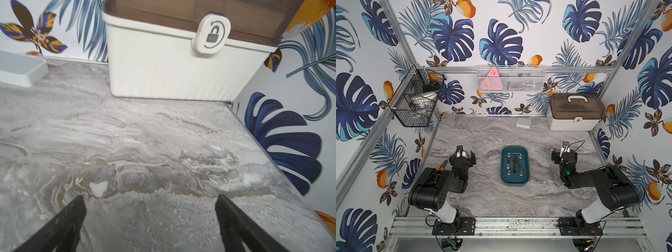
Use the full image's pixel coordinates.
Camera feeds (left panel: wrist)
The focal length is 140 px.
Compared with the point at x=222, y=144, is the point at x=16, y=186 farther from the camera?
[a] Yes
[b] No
[b] No
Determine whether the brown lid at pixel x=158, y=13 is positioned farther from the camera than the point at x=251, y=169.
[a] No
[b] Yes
[a] No
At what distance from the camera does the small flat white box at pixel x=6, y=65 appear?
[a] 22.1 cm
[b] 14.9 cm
[a] 22.1 cm
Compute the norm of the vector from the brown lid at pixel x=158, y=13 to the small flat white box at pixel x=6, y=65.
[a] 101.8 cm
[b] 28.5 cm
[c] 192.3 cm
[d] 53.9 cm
[b] 28.5 cm
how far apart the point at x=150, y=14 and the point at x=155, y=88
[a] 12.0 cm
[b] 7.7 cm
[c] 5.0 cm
[a] 12.0 cm
